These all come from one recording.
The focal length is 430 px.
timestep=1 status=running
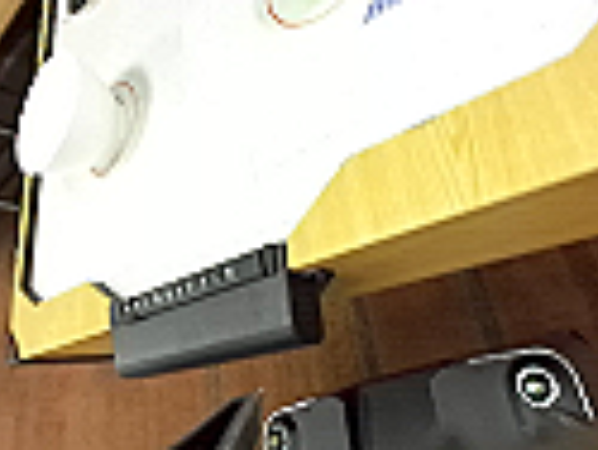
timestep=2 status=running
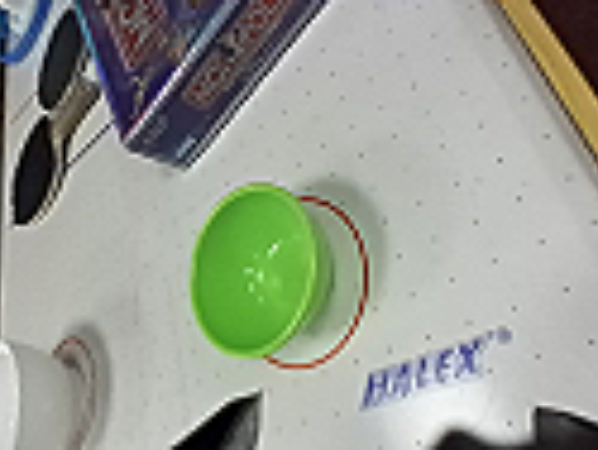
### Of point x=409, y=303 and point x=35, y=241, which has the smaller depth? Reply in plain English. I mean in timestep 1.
Comparing how far point x=409, y=303 and point x=35, y=241 are from the camera, the nearer is point x=35, y=241.

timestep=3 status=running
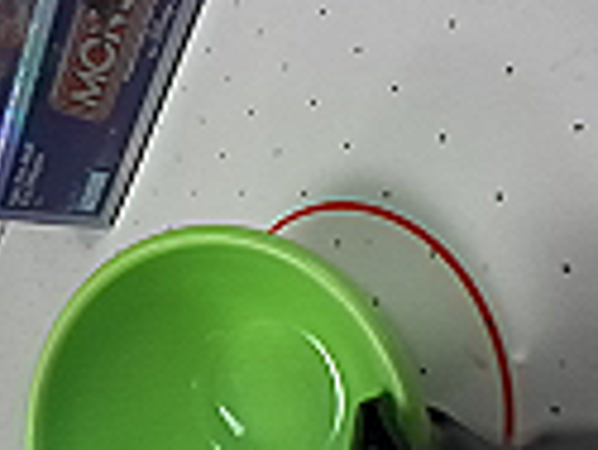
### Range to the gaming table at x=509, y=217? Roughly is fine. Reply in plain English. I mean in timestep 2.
In camera coordinates, the gaming table at x=509, y=217 has a depth of 23 centimetres.

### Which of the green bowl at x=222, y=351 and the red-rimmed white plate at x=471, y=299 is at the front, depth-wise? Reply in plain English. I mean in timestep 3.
Looking at the green bowl at x=222, y=351 and the red-rimmed white plate at x=471, y=299, what sits nearer the lens is the red-rimmed white plate.

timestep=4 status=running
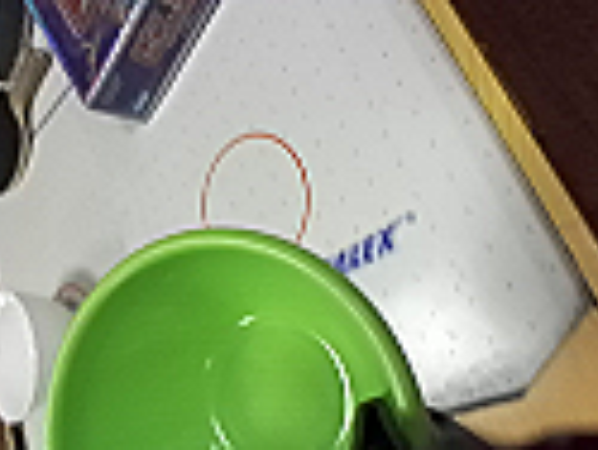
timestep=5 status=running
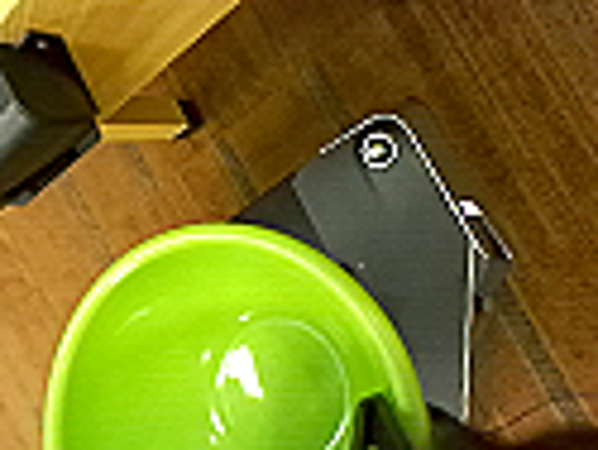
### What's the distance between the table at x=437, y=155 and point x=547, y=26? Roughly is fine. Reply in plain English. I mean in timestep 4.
The table at x=437, y=155 and point x=547, y=26 are 87 centimetres apart.

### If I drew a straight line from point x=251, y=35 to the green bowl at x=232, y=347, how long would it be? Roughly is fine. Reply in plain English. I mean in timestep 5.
The 3D distance between point x=251, y=35 and the green bowl at x=232, y=347 comes to 103 centimetres.

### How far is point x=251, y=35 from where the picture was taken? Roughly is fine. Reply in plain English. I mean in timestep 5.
The image puts point x=251, y=35 at a depth of 105 centimetres.

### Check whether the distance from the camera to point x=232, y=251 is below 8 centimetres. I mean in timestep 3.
Nope

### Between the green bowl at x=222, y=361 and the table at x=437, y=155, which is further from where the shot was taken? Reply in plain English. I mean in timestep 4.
Looking at the table at x=437, y=155 and the green bowl at x=222, y=361, the one further back is the table.

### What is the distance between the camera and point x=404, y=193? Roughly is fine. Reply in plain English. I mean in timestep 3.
Seen from the camera, point x=404, y=193 lies at a depth of 14 centimetres.

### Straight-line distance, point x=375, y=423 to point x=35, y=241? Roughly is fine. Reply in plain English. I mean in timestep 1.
The segment joining point x=375, y=423 and point x=35, y=241 has a length of 64 centimetres.

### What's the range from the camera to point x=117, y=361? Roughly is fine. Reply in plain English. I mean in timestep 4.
The image puts point x=117, y=361 at a depth of 16 centimetres.

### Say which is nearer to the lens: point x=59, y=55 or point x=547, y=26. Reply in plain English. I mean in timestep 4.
Of point x=547, y=26 and point x=59, y=55, the one nearer the lens is point x=59, y=55.

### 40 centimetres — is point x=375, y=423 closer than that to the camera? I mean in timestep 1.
Nope

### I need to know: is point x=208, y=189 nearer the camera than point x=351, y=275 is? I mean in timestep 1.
Nope

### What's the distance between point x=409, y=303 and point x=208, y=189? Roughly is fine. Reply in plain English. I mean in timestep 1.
Going straight from point x=409, y=303 to point x=208, y=189 covers 79 centimetres.

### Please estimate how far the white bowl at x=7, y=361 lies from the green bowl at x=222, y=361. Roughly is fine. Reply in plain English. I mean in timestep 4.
The 3D distance between the white bowl at x=7, y=361 and the green bowl at x=222, y=361 comes to 53 centimetres.

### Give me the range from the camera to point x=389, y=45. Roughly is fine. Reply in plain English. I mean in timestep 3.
Seen from the camera, point x=389, y=45 lies at a depth of 15 centimetres.

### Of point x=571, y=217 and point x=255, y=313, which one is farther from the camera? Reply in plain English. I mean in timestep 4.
Given point x=255, y=313 and point x=571, y=217, the farther one from the lens is point x=571, y=217.

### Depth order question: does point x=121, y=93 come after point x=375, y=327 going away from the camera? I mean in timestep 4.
Yep

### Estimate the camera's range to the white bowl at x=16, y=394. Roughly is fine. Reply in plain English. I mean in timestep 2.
The camera sees the white bowl at x=16, y=394 at a depth of 41 centimetres.

